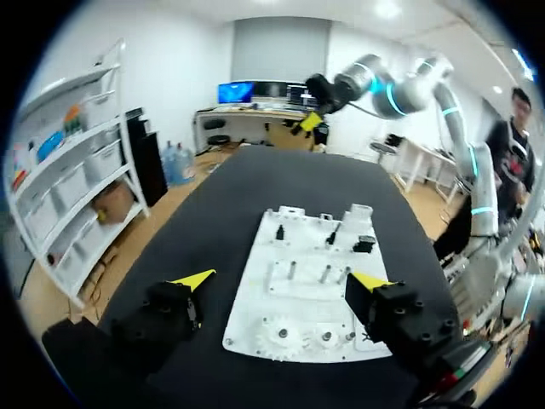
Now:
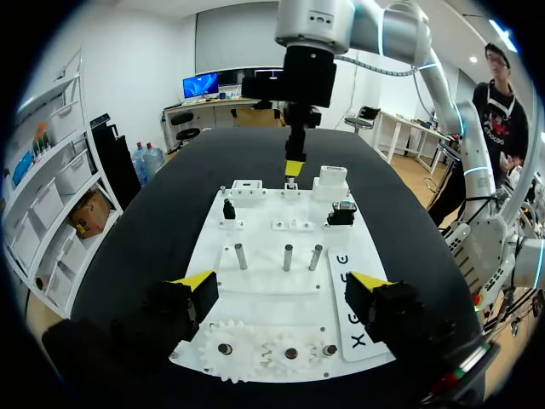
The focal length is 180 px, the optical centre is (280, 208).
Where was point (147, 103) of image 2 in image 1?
[181, 103]
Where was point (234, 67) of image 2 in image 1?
[269, 79]
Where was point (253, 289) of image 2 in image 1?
[297, 294]
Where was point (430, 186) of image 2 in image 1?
[443, 217]
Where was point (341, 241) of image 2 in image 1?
[362, 265]
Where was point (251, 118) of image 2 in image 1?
[283, 134]
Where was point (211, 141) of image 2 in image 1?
[250, 159]
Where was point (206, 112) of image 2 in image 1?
[238, 120]
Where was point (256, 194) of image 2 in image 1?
[299, 220]
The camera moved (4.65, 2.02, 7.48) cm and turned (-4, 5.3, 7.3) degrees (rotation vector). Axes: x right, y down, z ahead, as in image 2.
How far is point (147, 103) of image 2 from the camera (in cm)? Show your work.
In image 1: (181, 103)
Lens distortion: too large to triangulate
Depth by eye ≈ 156.9 cm
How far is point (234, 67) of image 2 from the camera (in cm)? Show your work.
In image 1: (269, 79)
Lens distortion: too large to triangulate
Depth by eye ≈ 228.8 cm
